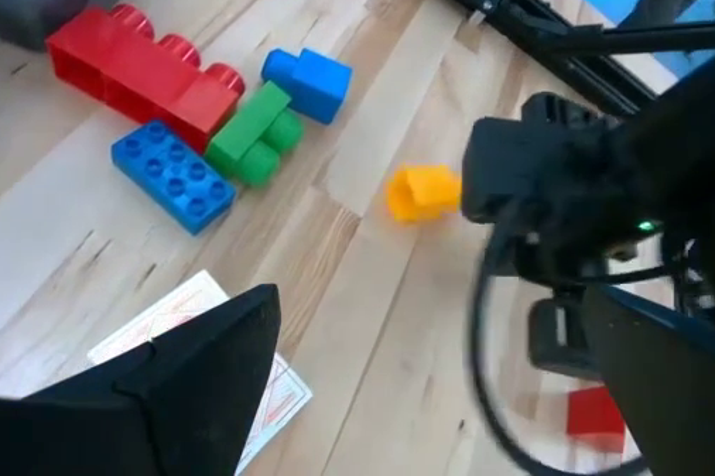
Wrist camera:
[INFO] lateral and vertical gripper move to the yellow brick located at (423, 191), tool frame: right by 8 mm, then down by 33 mm
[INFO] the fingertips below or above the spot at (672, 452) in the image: above
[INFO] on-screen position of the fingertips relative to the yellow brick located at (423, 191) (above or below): below
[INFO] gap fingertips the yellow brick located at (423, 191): 222 mm
